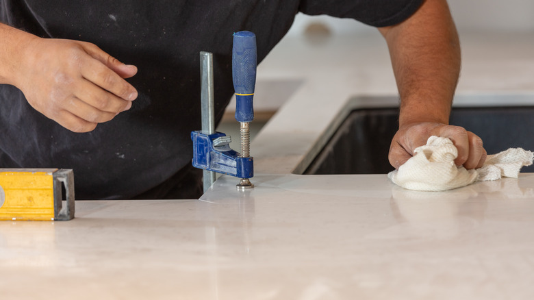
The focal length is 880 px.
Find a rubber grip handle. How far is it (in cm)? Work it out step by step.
Pixel: (244, 74)
Opposite edges: (244, 31), (244, 121)
Size in the image = 121 − 31 = 90 px
Physical size ≈ 10.6 cm
Depth = focal length × physical size ÷ size in the image = 880 × 10.6 ÷ 90 = 103.6 cm
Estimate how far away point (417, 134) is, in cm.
109.9
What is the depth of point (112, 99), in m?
1.01
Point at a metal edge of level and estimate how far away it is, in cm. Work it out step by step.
Pixel: (58, 194)
Opposite edges: (64, 168), (64, 220)
Size in the image = 220 − 168 = 52 px
Physical size ≈ 5.6 cm
Depth = focal length × physical size ÷ size in the image = 880 × 5.6 ÷ 52 = 94.8 cm
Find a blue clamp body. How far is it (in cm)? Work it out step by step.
Pixel: (219, 155)
Opposite edges: (191, 139), (253, 175)
Size in the image = √((253 − 191)² + (175 − 139)²) = 72 px
Physical size ≈ 8.8 cm
Depth = focal length × physical size ÷ size in the image = 880 × 8.8 ÷ 72 = 107.6 cm
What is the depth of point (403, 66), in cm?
135.1
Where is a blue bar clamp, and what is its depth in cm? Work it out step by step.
Pixel: (244, 114)
Opposite edges: (205, 190), (240, 31)
Size in the image = √((240 − 205)² + (190 − 31)²) = 163 px
Physical size ≈ 19.7 cm
Depth = focal length × physical size ÷ size in the image = 880 × 19.7 ÷ 163 = 106.4 cm
